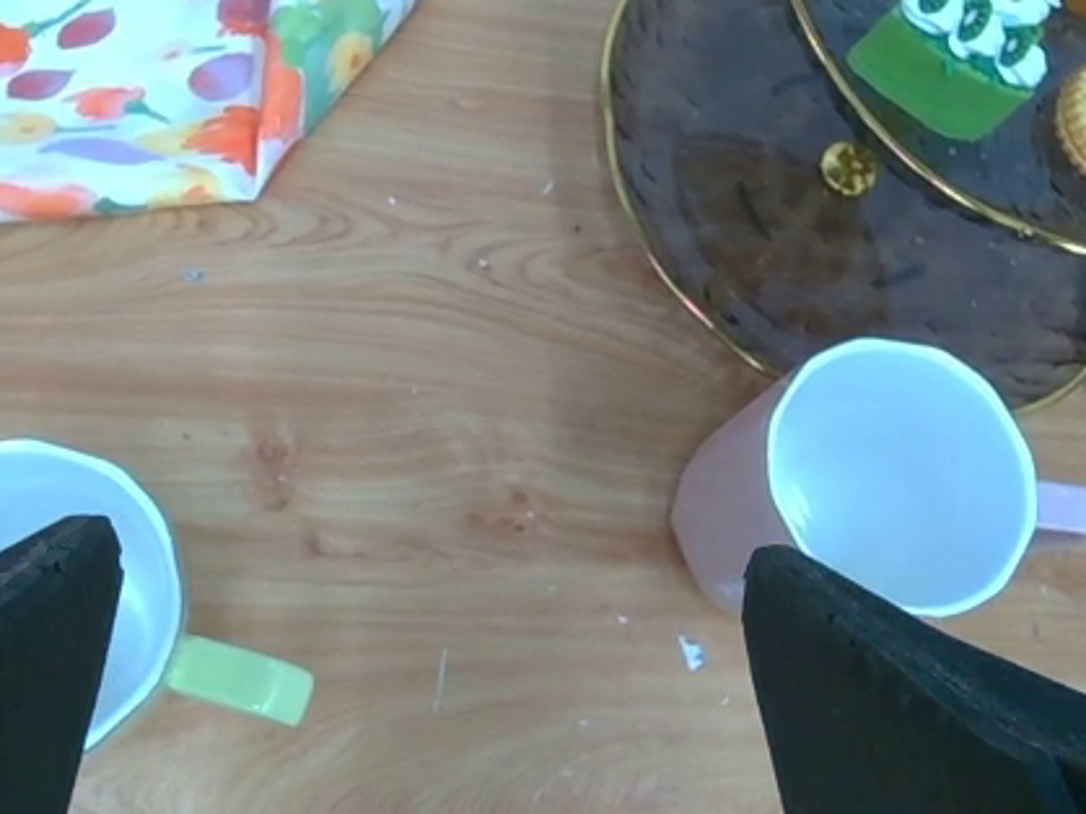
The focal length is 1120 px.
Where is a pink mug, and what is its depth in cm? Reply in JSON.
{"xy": [869, 467], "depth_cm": 36.2}
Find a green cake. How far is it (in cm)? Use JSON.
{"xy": [952, 60], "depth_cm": 32.4}
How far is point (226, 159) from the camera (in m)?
0.425
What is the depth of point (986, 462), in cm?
33.3
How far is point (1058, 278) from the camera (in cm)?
45.9
